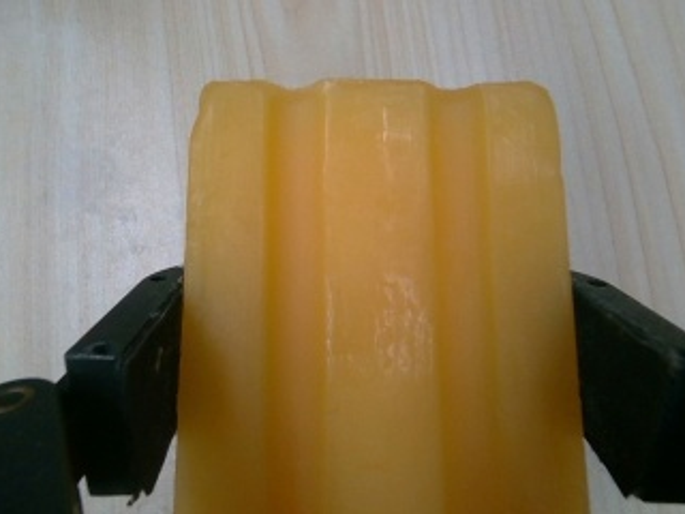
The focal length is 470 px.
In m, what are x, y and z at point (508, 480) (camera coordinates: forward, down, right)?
(0.075, 0.036, 0.026)

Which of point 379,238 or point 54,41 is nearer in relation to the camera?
point 379,238

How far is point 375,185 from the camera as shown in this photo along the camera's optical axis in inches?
2.90

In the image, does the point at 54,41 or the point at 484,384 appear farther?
the point at 54,41

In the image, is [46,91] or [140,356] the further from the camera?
[46,91]

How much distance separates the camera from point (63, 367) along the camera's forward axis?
0.163 m

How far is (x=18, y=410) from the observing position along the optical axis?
0.193 ft

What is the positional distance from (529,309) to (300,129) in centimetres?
4.8

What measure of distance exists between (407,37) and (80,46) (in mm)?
132

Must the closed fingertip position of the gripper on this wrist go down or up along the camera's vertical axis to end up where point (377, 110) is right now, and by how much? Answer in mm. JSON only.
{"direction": "up", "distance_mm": 30}

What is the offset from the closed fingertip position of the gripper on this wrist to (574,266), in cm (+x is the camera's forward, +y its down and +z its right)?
(6.3, -0.3, 8.2)

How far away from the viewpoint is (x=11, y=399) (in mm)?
61

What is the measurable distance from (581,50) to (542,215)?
0.149 metres

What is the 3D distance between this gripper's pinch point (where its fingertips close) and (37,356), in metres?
0.128

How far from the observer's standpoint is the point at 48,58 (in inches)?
7.12

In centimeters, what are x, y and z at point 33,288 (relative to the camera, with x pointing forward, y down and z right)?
(16.7, 1.2, -11.5)

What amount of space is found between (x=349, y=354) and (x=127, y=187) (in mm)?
137

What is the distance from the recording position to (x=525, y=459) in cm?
7.5

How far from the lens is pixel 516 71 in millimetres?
187

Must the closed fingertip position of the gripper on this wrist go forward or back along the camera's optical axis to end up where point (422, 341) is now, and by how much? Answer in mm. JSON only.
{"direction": "back", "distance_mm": 38}

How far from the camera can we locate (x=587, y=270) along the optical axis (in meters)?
0.175

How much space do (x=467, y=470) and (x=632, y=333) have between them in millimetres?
33

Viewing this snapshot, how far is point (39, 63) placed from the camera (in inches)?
7.10

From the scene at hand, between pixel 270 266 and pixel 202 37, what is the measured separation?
0.147 meters

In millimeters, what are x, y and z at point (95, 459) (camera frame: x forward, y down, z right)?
(66, 30, -36)
